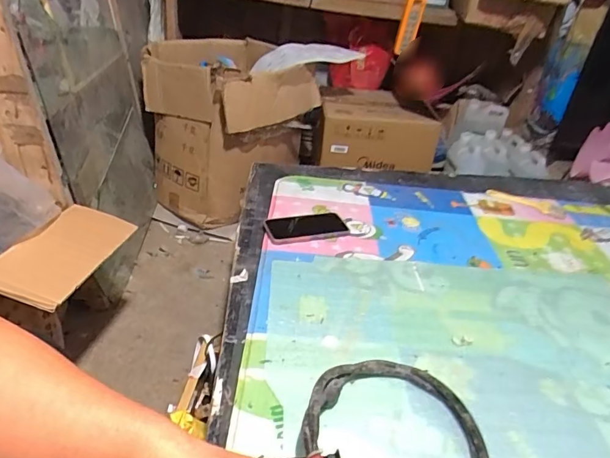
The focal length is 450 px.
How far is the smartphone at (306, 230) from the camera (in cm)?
85.1
